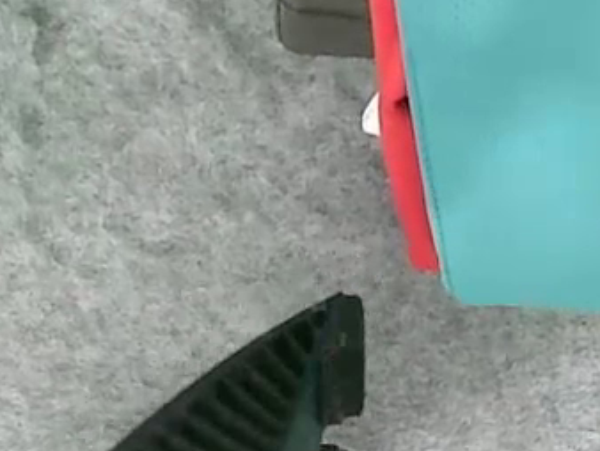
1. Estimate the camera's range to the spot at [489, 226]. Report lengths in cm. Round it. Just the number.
13
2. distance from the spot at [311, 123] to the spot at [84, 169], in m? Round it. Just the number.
0.06
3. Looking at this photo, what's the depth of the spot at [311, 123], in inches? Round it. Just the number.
8
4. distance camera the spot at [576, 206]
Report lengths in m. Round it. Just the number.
0.13
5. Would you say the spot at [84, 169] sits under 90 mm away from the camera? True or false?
False
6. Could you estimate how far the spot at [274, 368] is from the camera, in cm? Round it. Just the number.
11
